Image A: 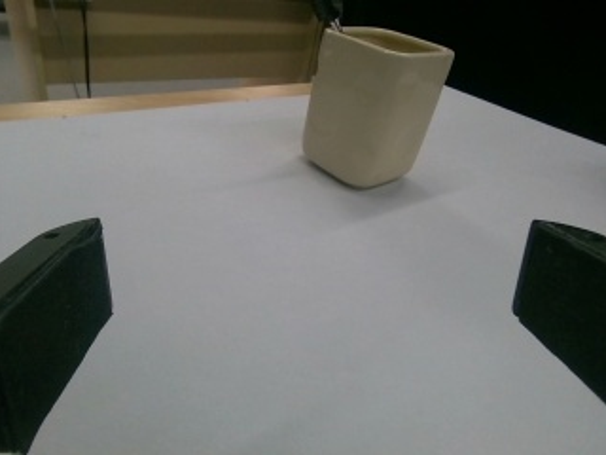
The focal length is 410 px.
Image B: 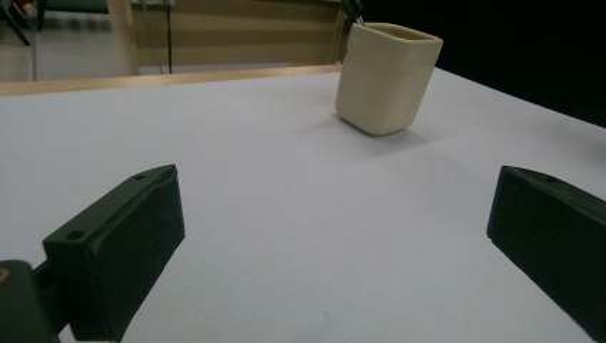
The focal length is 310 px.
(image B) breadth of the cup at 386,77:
9.7 cm.
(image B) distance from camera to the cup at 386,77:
31.6 cm.
